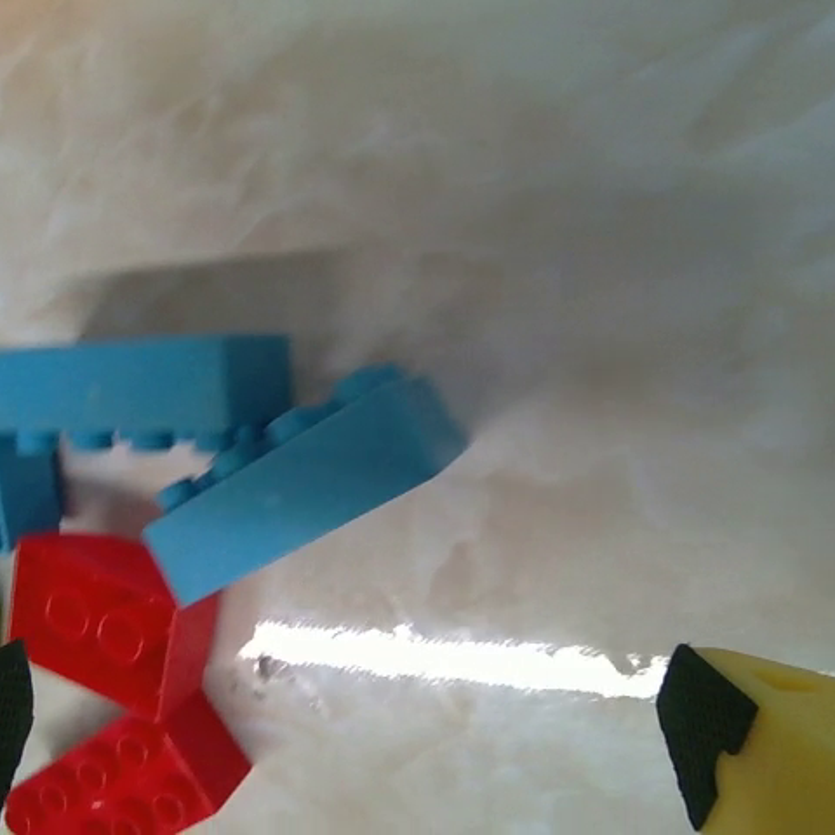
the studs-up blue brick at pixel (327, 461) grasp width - 0.9 in
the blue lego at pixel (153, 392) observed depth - 5.5 in
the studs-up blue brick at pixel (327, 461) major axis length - 2.7 in
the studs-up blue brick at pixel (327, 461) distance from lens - 5.0 in
